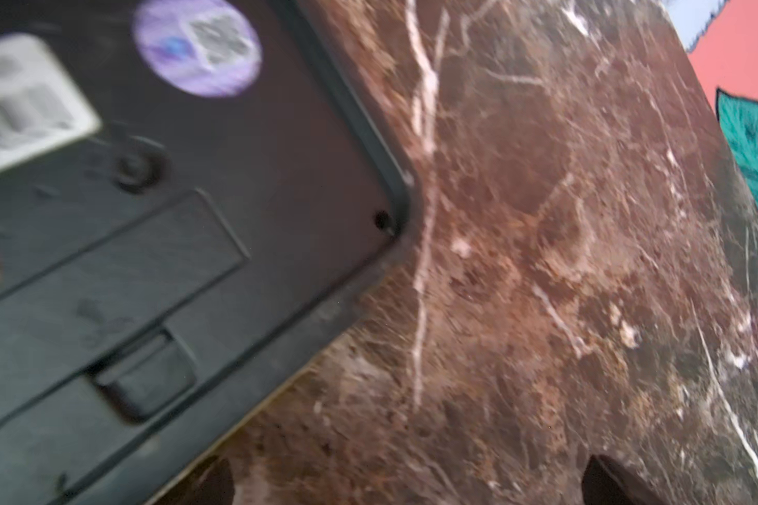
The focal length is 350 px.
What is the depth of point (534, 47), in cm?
17.4
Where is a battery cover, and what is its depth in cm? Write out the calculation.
Location: (74, 319)
Edge pixels: (39, 280), (93, 362)
Size in the image = sqrt((93 - 39)**2 + (362 - 280)**2) = 98 px
Actual size ~ 1.8 cm
Depth = focal length * actual size / size in the image = 350 * 1.8 / 98 = 6.4 cm
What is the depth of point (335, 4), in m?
0.13
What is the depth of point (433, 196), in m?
0.14
